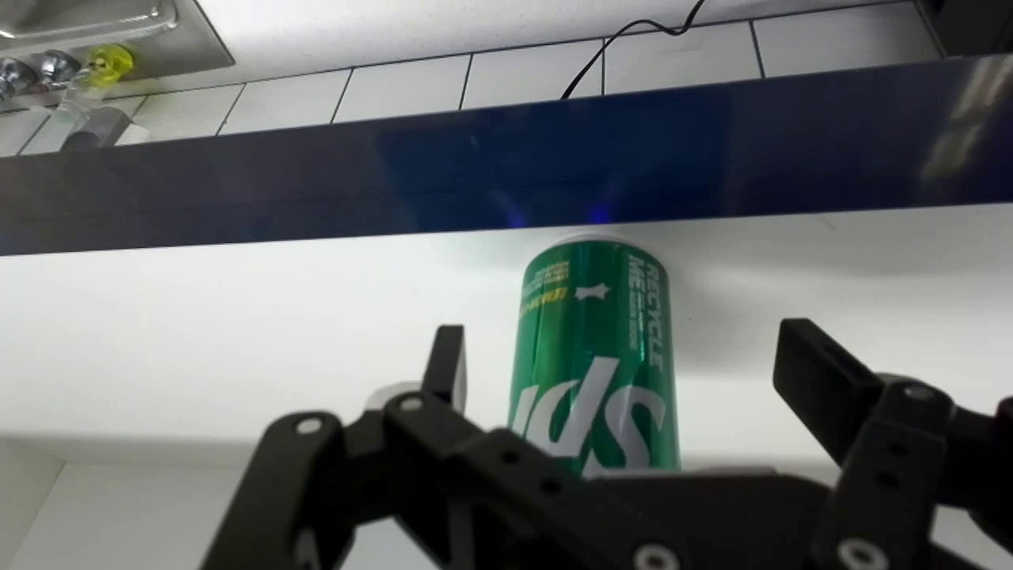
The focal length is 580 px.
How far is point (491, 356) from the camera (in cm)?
30.2
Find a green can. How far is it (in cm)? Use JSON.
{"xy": [592, 394], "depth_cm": 17.7}
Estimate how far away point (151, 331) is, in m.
0.32
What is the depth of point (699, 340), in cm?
26.6
